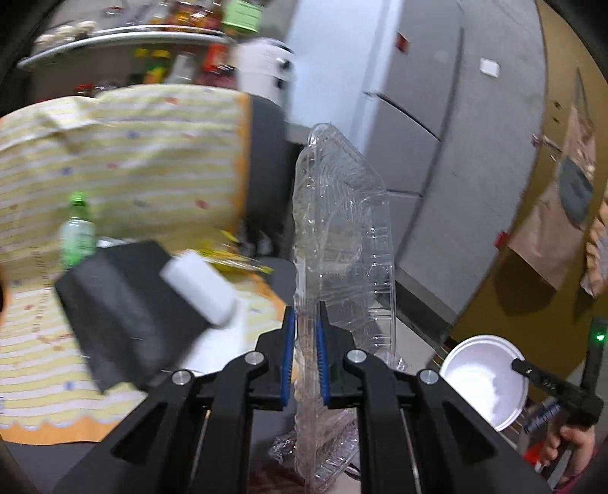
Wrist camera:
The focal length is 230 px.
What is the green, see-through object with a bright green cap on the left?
It is a green plastic bottle.
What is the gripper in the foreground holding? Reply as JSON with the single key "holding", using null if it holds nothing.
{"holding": "clear plastic tray"}
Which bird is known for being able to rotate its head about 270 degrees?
The owl
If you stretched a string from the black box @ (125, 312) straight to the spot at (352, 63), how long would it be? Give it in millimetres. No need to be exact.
764 millimetres
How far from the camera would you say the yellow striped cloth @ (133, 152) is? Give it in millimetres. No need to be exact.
281 millimetres
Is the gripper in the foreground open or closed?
Mostly closed, around an object
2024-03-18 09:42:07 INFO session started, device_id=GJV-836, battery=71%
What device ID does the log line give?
The device ID is GJV-836.
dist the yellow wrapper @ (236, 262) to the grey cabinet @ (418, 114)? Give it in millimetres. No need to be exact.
721 millimetres
